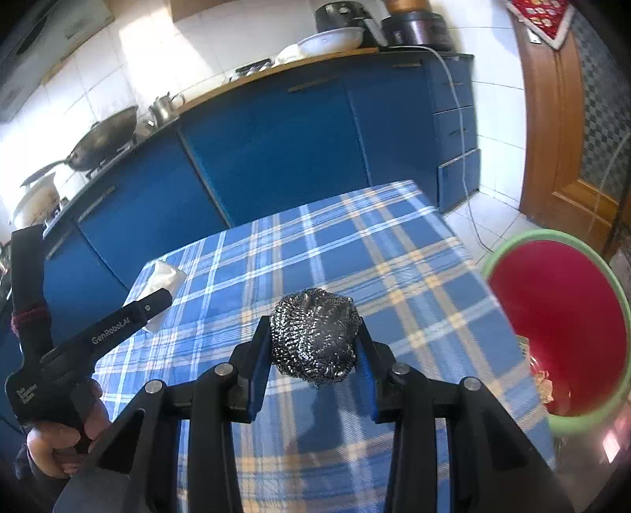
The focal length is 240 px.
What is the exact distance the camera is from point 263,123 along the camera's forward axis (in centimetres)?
53.2

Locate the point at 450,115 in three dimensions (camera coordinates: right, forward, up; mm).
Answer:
(591, 773, 626)

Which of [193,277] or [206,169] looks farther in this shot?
[206,169]

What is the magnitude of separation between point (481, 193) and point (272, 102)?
1.208 metres

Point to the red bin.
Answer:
[559, 327]

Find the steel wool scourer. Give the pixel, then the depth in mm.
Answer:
(315,336), 95 mm

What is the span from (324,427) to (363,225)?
0.235 metres

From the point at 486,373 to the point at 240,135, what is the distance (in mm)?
636

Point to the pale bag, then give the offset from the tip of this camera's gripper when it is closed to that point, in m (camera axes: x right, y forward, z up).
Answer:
(163,280), offset (-0.143, 0.070, 0.018)

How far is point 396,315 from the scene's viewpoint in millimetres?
196

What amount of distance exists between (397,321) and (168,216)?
59.3 centimetres

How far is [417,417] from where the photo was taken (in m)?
0.052

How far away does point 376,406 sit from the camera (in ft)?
0.204

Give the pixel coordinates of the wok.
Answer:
(103, 142)

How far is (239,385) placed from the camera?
69 mm

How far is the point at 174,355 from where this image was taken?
0.787 ft

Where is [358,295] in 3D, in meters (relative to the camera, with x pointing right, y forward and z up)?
(0.043, 0.225, -0.033)

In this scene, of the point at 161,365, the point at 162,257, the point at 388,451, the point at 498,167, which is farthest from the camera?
the point at 498,167

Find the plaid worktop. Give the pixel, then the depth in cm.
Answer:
(394,257), 24.6 cm

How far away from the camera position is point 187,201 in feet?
1.806

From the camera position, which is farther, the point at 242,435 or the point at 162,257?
the point at 162,257

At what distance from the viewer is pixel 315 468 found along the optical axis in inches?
4.83
